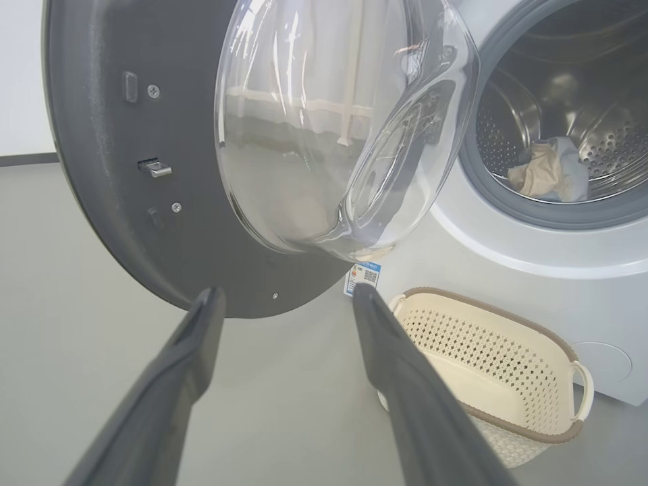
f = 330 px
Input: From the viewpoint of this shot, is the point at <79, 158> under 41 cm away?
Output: Yes.
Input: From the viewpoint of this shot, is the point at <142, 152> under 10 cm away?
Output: No.
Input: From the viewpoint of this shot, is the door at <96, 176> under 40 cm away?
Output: Yes.
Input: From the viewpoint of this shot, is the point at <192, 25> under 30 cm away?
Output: Yes.
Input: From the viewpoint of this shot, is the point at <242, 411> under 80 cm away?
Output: Yes.
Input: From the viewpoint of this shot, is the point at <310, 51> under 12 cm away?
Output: No.
